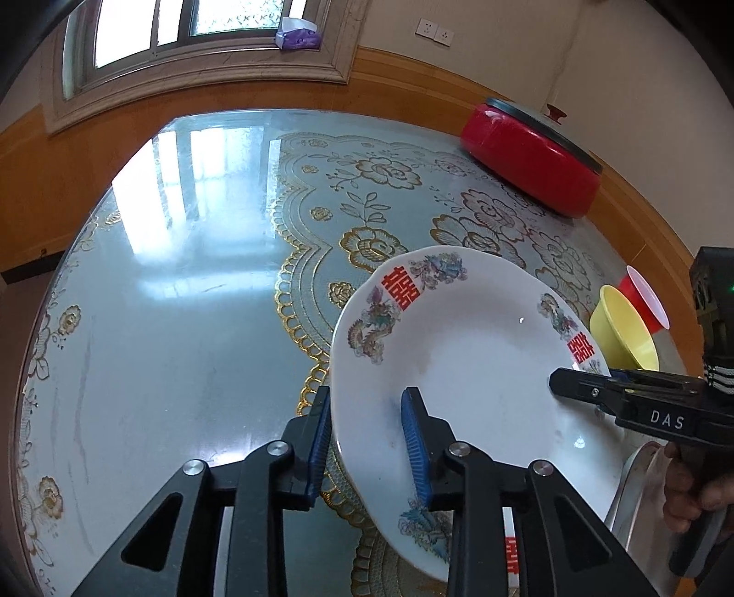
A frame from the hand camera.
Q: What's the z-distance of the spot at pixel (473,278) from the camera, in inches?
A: 7 inches
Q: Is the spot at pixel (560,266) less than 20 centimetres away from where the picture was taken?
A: No
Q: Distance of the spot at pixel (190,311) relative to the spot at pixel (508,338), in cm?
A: 21 centimetres
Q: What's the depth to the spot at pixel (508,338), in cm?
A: 18 centimetres
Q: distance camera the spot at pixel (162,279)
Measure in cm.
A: 16 centimetres
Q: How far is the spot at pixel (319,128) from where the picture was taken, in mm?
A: 384 millimetres
